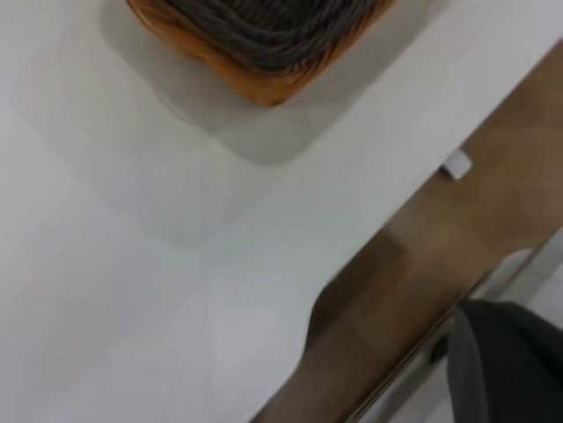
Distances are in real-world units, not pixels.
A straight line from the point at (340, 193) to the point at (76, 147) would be 20.0 cm long.
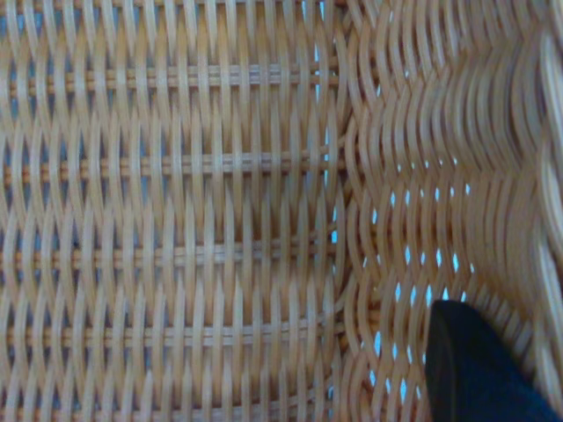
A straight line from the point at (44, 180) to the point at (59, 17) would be 5.1 cm long.
